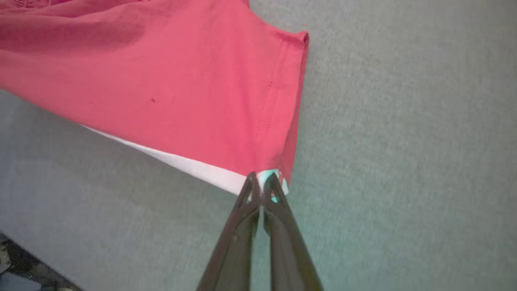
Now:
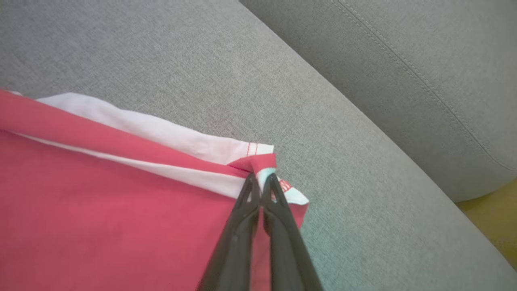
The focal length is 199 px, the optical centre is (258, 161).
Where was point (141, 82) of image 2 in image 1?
out of view
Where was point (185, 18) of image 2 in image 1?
out of view
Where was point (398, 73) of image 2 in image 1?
out of view
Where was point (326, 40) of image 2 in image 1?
out of view
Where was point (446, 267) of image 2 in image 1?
out of view
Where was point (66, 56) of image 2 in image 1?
out of view
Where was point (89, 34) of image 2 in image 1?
out of view
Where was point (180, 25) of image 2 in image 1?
out of view
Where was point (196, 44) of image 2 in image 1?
out of view
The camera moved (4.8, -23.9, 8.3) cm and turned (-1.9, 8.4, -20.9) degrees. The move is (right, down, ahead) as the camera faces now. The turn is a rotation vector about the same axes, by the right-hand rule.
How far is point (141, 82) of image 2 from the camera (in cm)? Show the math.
Same point in image 1: out of view, so can't triangulate
Depth by eye ≈ 13.9 cm
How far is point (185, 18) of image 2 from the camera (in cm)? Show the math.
Same point in image 1: out of view, so can't triangulate
Depth by eye ≈ 16.8 cm
